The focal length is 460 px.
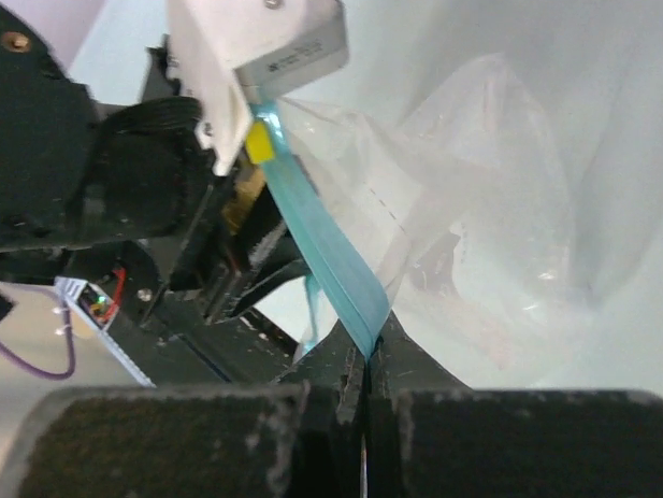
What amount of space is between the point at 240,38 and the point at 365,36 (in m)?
0.35

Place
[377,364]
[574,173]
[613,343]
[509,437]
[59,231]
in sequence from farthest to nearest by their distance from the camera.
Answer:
1. [574,173]
2. [613,343]
3. [59,231]
4. [377,364]
5. [509,437]

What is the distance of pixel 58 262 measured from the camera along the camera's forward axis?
0.48 m

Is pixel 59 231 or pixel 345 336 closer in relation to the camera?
pixel 345 336

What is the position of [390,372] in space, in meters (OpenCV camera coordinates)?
(0.011, 0.023, 0.084)

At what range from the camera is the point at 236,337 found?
0.47 m

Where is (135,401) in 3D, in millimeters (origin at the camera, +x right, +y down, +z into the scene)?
(-14, 11, 35)

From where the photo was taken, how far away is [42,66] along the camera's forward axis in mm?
153

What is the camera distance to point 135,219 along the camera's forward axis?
7.55 inches

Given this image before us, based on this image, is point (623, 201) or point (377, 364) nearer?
point (377, 364)

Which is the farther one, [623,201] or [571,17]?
[571,17]

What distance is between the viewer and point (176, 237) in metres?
0.21

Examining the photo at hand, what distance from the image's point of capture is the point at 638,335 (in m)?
0.31

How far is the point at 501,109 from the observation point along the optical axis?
1.258 feet

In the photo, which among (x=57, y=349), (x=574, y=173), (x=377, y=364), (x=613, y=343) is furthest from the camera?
(x=57, y=349)

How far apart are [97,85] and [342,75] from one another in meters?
0.37

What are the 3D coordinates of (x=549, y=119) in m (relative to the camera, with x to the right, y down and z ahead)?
(0.178, -0.105, 0.363)

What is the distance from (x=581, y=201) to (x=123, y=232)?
12.42 inches

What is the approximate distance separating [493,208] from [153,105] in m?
0.28

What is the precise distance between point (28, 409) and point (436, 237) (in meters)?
0.54

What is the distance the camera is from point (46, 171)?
16.1 cm

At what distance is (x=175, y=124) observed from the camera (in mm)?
184

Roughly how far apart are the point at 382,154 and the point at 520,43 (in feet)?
0.50
